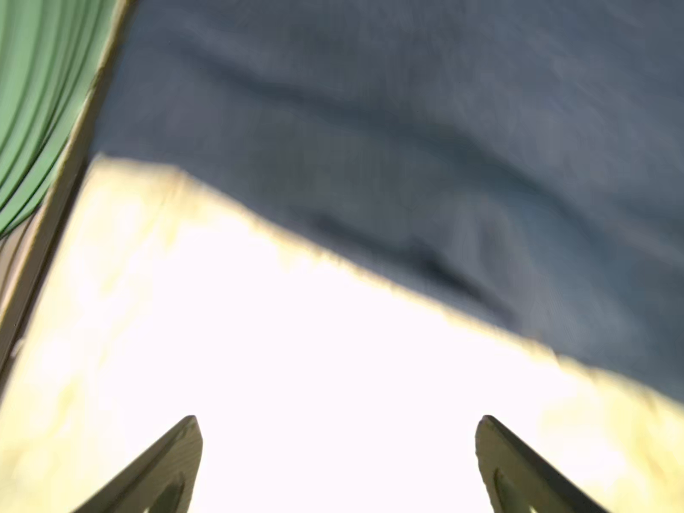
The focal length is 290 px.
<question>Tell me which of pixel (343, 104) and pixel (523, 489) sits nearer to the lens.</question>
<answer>pixel (523, 489)</answer>
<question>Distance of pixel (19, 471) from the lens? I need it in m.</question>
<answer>0.154</answer>
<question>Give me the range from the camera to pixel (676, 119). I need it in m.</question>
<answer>0.135</answer>
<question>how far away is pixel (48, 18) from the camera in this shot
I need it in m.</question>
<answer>0.151</answer>
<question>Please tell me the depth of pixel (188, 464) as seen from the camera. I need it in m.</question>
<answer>0.083</answer>
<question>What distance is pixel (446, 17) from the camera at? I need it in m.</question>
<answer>0.129</answer>
